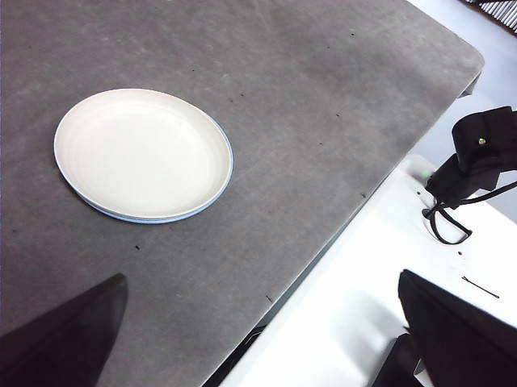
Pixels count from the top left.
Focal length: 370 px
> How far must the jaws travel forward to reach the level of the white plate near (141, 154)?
14in.
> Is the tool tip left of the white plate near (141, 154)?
No.
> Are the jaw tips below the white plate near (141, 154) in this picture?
Yes.
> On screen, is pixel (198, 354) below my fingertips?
Yes.
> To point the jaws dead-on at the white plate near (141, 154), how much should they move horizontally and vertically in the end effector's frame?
6in to the left, 2in down.
